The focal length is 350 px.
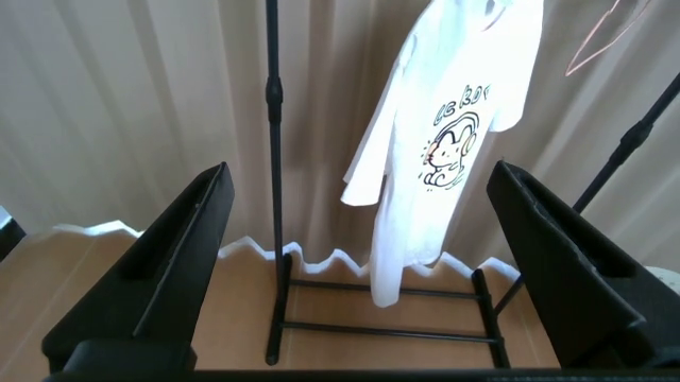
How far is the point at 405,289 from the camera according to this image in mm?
1286

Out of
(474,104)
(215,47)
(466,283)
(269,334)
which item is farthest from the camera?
(466,283)

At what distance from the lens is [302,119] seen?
36.08 inches

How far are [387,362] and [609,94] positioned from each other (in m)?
0.98

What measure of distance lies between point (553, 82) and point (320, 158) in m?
0.61

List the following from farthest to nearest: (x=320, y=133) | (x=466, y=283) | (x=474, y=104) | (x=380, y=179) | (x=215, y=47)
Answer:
1. (x=466, y=283)
2. (x=320, y=133)
3. (x=215, y=47)
4. (x=474, y=104)
5. (x=380, y=179)

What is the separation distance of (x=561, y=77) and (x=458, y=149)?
1.121 feet

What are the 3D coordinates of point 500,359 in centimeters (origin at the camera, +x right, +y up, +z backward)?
(53.5, -54.1, -110.7)

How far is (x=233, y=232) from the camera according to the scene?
1.31 m

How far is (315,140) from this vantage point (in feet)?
3.10

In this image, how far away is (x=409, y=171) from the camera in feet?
1.85

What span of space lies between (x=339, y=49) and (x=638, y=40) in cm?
67.6

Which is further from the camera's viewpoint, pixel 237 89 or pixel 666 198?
pixel 666 198

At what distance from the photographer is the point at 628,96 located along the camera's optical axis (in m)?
0.85

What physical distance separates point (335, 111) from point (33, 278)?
4.079 feet

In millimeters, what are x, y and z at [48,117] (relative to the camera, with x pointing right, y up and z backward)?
(-808, 209, -982)

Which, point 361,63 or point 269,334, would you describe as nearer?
point 361,63

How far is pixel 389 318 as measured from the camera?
1.21m

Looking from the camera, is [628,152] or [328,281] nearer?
[628,152]

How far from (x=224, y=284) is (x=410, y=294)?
681mm

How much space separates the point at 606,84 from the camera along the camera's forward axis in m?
0.86

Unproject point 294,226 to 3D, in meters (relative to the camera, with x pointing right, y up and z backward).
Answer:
(-0.142, -0.127, -1.250)

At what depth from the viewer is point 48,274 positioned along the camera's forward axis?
4.125 ft
